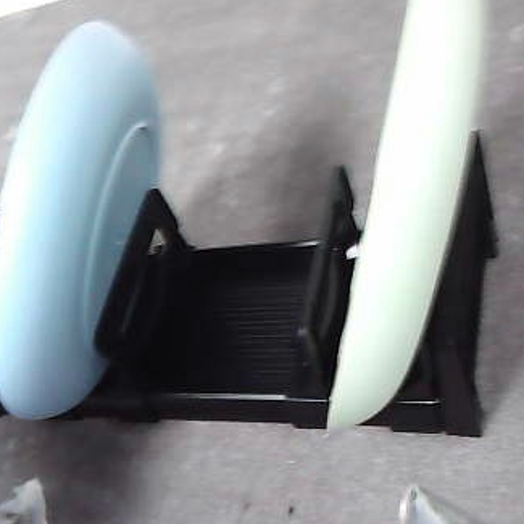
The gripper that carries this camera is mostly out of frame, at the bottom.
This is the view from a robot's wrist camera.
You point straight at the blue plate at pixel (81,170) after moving 5.7 centimetres to the left and 4.1 centimetres up.
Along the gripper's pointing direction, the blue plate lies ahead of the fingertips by 18.6 centimetres.
